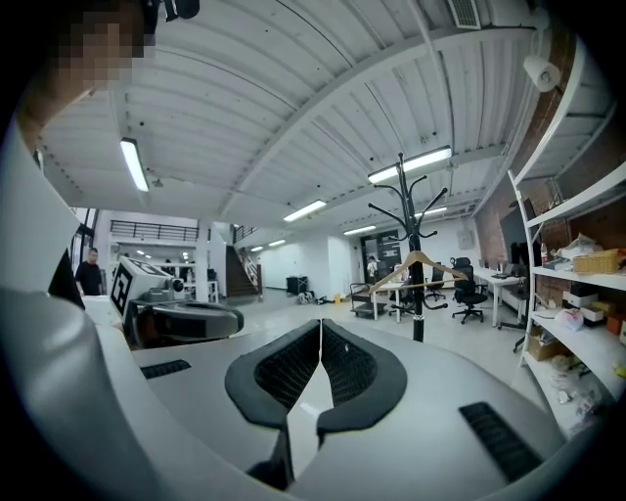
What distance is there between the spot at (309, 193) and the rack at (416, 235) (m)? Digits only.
2.90
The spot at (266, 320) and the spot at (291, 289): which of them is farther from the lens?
spot at (291, 289)
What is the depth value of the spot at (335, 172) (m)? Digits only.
2.47
